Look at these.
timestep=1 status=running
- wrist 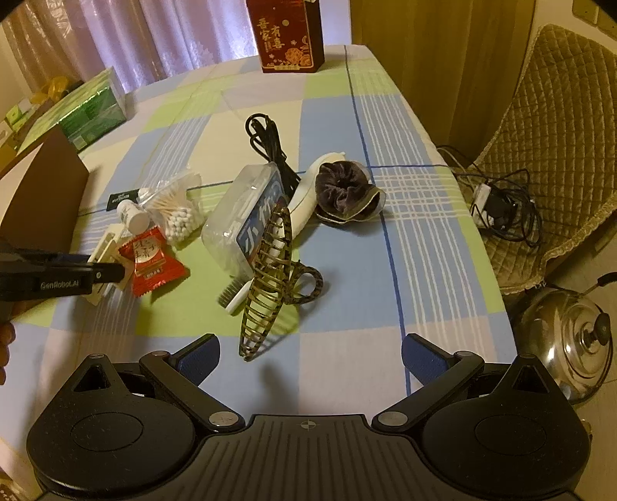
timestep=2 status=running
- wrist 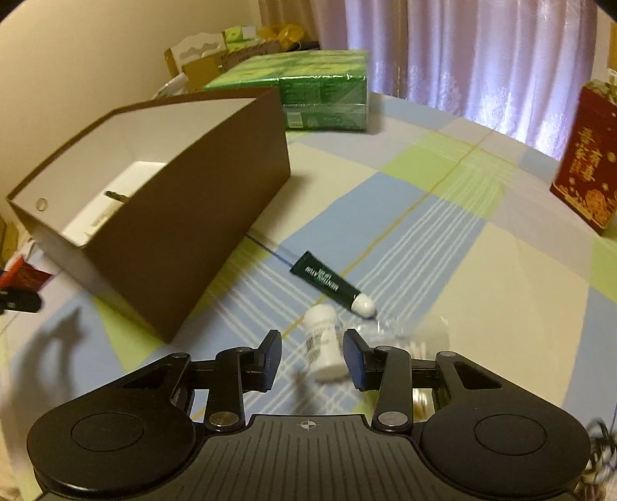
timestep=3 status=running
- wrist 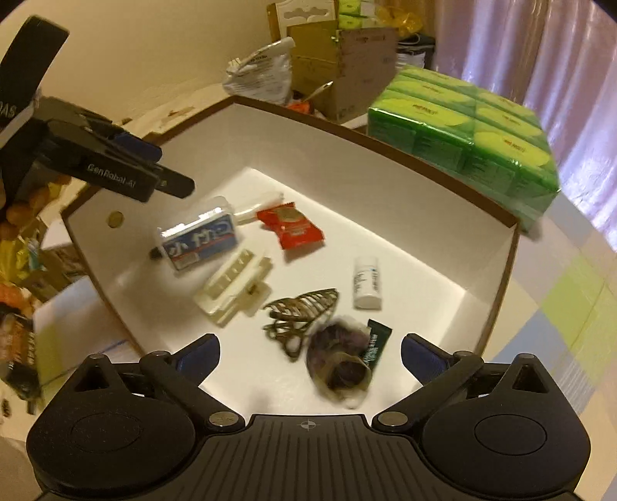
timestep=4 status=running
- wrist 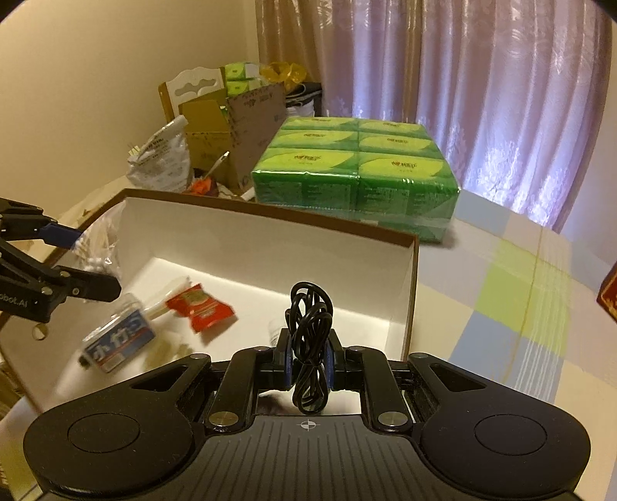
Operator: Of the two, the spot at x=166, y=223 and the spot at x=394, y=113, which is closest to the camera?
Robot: The spot at x=166, y=223
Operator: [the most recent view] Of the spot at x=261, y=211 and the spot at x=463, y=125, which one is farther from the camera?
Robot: The spot at x=463, y=125
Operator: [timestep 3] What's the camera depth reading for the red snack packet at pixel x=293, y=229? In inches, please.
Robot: Approx. 11.7 inches
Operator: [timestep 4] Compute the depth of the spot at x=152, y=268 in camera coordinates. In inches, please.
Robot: Approx. 14.3 inches
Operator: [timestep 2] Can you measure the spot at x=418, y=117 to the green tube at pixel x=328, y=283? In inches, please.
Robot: Approx. 15.7 inches
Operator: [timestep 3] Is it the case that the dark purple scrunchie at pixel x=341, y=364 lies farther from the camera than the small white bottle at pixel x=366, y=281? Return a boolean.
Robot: False
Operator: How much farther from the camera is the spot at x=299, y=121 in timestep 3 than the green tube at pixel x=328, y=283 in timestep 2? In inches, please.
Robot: 1.7 inches
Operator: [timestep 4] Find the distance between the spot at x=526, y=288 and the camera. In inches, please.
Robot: Approx. 12.4 inches
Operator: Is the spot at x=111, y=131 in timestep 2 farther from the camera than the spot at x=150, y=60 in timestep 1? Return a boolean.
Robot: False
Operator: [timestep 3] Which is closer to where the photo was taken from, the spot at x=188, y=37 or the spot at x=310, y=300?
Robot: The spot at x=310, y=300
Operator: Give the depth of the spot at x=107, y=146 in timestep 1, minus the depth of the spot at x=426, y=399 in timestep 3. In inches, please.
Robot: 13.8 inches
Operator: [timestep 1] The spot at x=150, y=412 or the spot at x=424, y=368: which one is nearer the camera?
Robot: The spot at x=150, y=412
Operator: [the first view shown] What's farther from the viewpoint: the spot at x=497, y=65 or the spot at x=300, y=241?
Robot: The spot at x=497, y=65
